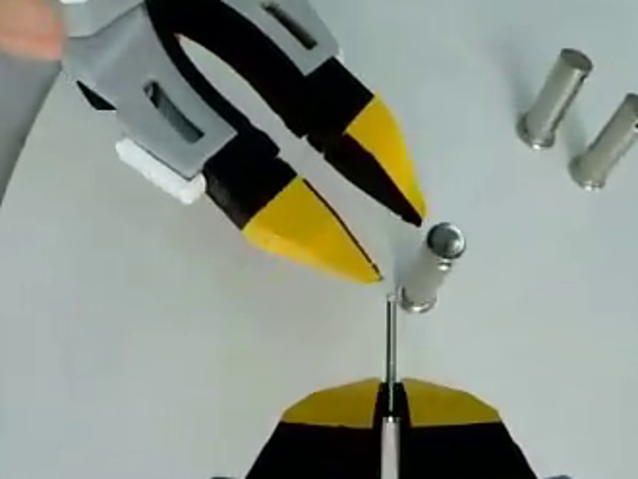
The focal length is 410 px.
the spot at pixel 213,288 / the spot at pixel 72,414 distance (centimeters):
10.1
the spot at pixel 608,153 distance from the spot at pixel 329,45 (centimeters):
15.7
depth to the spot at pixel 437,190 (centimeters):
20.4
the spot at pixel 329,45 depth (centimeters):
13.5
the spot at pixel 213,288 depth estimate (centimeters):
18.7
distance the spot at pixel 449,404 to the spot at pixel 414,284 (centimeters):
7.1
the spot at pixel 608,153 depth value (centimeters):
17.4
